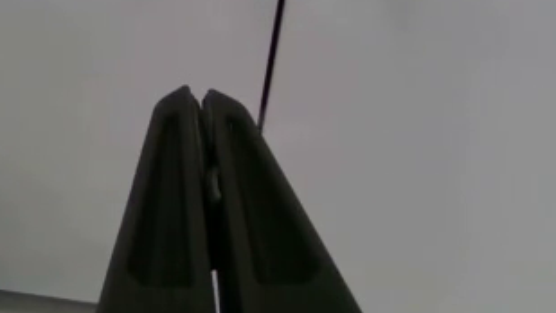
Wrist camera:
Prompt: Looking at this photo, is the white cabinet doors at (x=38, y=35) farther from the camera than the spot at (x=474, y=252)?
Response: No

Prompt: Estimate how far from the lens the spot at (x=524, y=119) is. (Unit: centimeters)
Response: 43.9 centimeters or so.

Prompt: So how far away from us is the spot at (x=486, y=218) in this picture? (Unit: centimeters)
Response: The depth is 52.6 centimeters.

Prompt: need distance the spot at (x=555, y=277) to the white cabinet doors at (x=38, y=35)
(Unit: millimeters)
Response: I get 506 millimeters.

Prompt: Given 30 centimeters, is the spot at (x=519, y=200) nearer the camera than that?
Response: No

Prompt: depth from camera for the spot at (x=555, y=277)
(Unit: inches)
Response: Approximately 23.4 inches.

